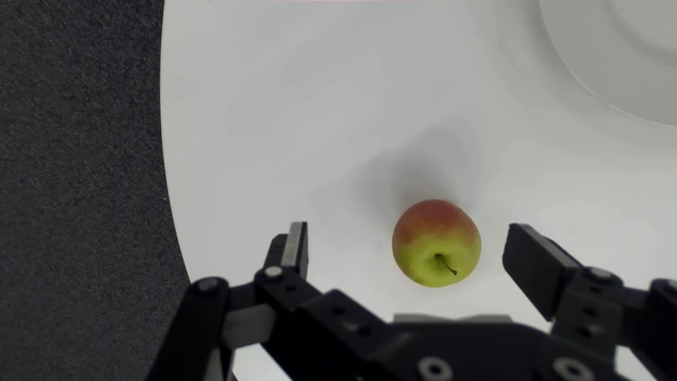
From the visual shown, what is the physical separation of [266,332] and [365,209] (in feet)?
0.722

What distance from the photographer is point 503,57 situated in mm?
266

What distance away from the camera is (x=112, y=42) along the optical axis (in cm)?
104.2

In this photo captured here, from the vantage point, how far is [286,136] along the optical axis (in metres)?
0.309

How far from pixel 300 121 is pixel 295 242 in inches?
7.05

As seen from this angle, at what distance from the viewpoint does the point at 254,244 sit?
1.159ft

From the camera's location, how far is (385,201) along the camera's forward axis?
0.320 m

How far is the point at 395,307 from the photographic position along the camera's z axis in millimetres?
360

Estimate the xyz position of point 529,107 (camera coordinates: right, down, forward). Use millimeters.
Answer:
(149, -63, 276)

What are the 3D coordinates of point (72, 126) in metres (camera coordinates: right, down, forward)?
(-0.835, -0.204, 1.160)

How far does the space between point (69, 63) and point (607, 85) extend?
4.337ft

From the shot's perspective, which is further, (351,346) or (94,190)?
(94,190)

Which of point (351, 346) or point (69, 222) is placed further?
point (69, 222)

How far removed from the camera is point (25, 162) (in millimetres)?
1237

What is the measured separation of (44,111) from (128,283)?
0.664 meters

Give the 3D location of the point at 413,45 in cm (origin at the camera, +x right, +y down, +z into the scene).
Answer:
(6.0, -10.8, 27.0)

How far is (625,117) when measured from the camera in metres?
0.270

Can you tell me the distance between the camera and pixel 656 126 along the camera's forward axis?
0.269m

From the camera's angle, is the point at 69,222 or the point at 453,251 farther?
the point at 69,222

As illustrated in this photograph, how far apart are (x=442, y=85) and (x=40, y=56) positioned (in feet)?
4.254

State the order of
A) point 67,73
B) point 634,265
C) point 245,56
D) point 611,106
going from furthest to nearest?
point 67,73 → point 634,265 → point 245,56 → point 611,106

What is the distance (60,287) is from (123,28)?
105.8 centimetres

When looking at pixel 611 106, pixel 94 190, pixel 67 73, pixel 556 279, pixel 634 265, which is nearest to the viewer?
pixel 556 279
